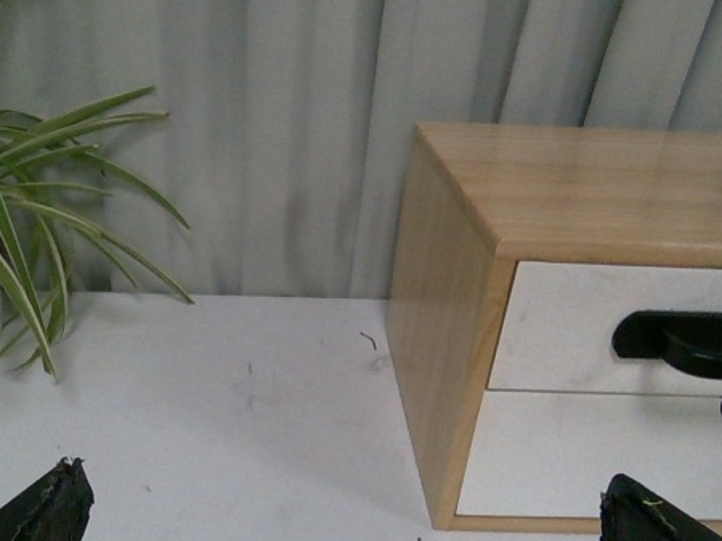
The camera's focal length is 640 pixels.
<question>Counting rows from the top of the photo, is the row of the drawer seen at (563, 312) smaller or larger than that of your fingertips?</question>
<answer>smaller</answer>
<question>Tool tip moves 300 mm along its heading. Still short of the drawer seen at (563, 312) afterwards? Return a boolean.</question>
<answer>false</answer>
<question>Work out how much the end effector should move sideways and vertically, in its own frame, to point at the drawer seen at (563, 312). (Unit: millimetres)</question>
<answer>142 mm right, then 89 mm down</answer>
